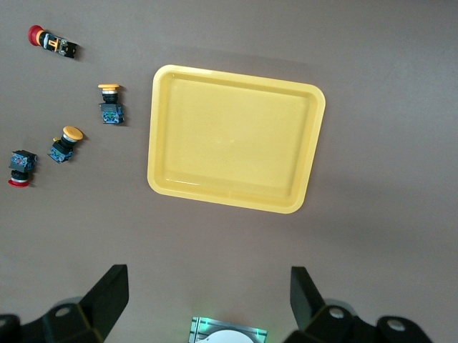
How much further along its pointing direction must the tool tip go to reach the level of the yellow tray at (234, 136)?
430 mm
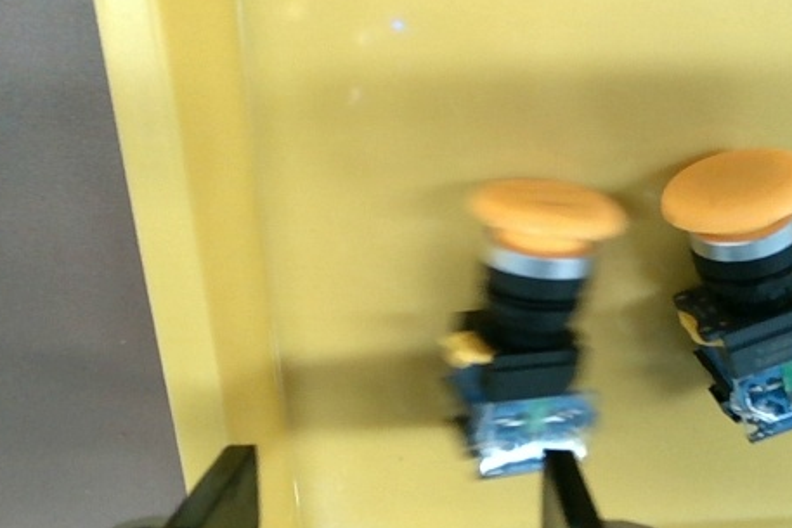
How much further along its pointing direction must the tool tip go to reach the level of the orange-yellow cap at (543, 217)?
29 mm
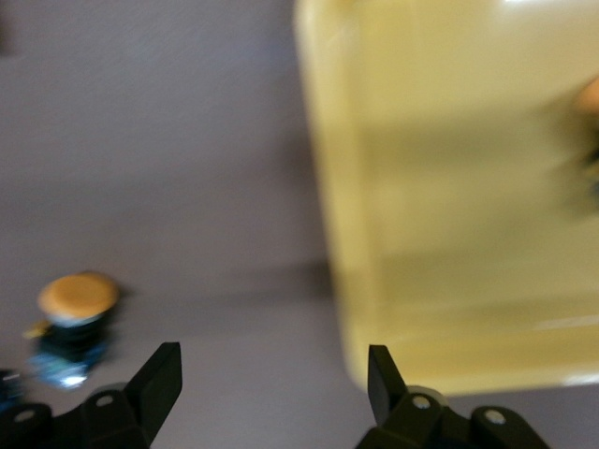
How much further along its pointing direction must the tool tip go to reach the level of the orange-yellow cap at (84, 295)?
84 mm
